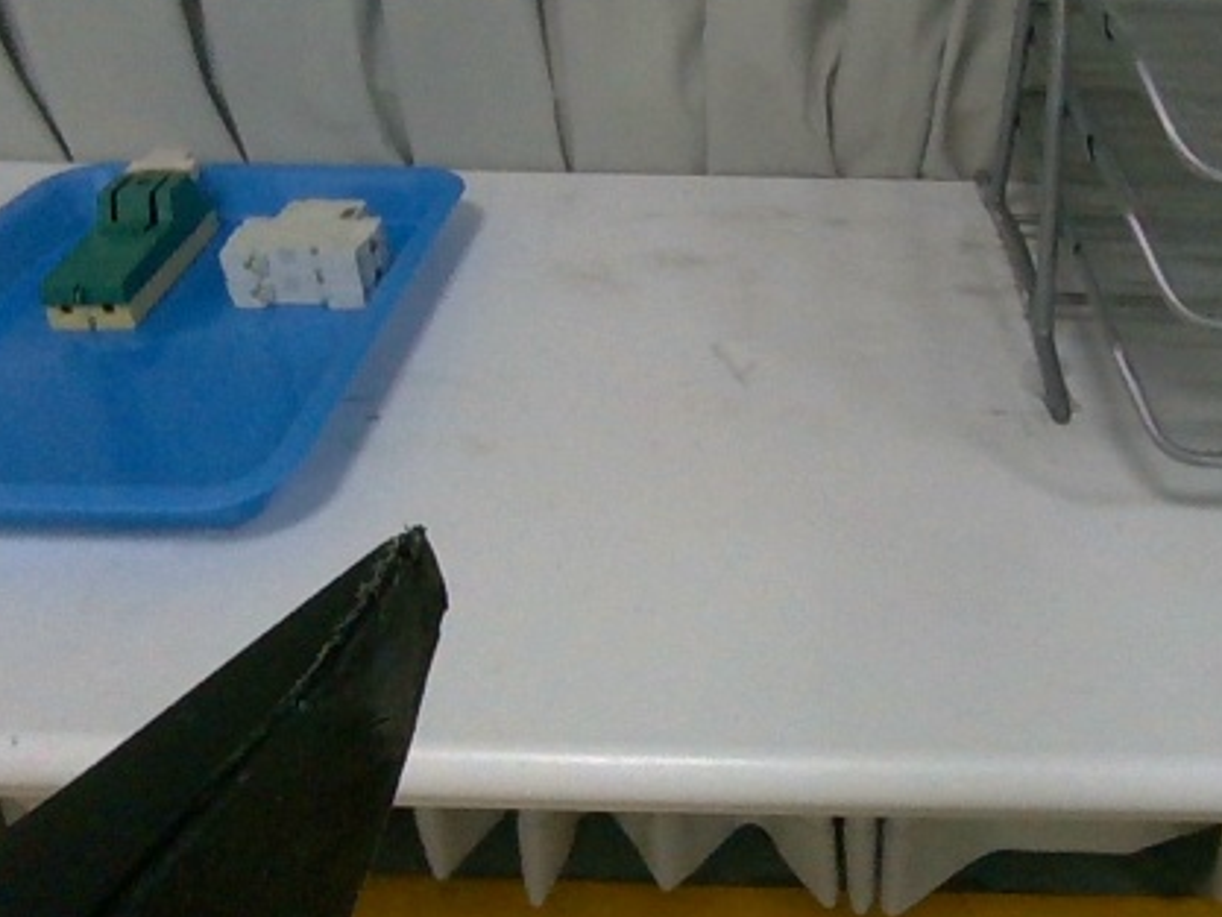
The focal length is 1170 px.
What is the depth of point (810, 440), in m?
0.539
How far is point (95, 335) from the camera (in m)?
0.606
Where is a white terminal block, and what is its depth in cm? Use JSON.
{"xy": [309, 250], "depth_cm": 61.6}
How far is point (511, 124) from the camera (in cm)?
73.2
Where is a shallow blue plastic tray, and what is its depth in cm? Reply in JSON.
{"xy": [27, 417], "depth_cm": 54.7}
